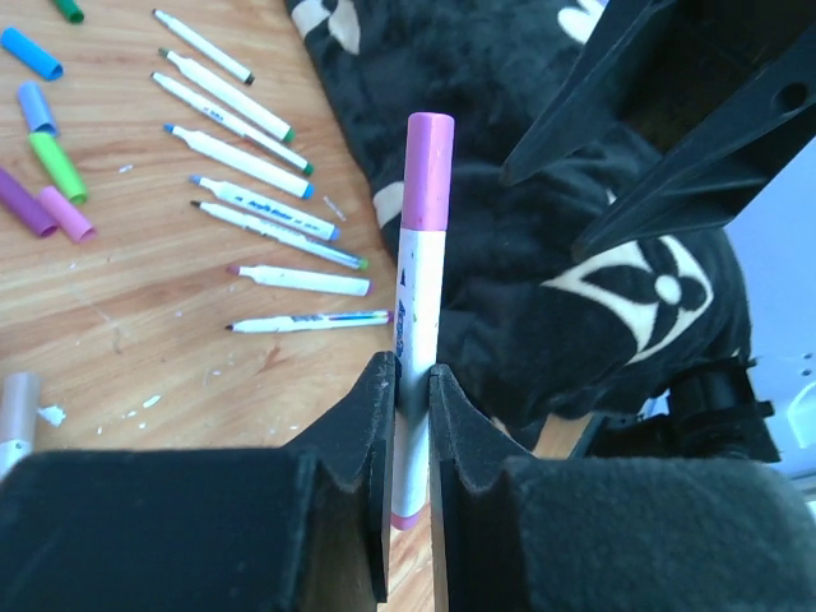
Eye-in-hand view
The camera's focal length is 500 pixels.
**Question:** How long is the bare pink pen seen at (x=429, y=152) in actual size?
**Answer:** 12.0 centimetres.

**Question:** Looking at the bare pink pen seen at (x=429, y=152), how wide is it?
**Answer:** 1.2 centimetres.

